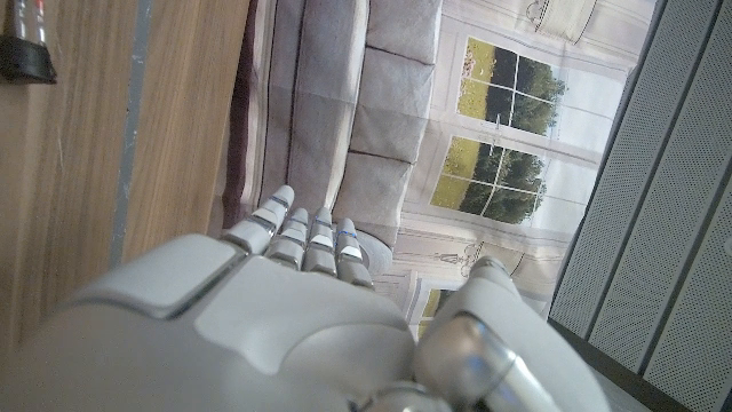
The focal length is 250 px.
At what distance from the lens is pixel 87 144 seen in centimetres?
20.2

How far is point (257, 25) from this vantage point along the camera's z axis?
1.566ft

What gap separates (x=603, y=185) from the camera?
1.249 meters

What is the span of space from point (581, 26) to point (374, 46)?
0.495 metres

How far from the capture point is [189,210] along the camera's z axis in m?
0.430

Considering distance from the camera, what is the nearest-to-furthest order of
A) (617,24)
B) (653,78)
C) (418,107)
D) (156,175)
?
(156,175)
(418,107)
(617,24)
(653,78)

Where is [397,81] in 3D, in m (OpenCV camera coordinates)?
(0.058, -0.251, 0.519)

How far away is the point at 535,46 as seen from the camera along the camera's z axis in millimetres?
581

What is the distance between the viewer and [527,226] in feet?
2.104

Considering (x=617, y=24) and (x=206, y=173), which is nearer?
(x=206, y=173)

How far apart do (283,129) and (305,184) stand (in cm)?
11.4

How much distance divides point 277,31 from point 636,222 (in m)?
1.531

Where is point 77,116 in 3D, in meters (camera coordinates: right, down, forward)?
(-0.216, -0.068, 0.189)

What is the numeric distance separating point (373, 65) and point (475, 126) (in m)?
0.250

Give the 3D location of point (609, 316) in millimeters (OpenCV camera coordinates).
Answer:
(1099, 430, 1162)

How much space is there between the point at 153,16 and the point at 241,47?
0.268m

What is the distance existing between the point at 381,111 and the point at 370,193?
0.168m

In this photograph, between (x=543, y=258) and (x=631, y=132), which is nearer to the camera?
(x=543, y=258)

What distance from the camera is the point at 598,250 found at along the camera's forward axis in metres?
1.228

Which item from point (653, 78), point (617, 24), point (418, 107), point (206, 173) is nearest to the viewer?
point (206, 173)

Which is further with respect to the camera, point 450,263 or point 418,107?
point 450,263

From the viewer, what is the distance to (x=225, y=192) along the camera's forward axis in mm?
536

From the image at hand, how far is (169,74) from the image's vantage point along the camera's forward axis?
290mm
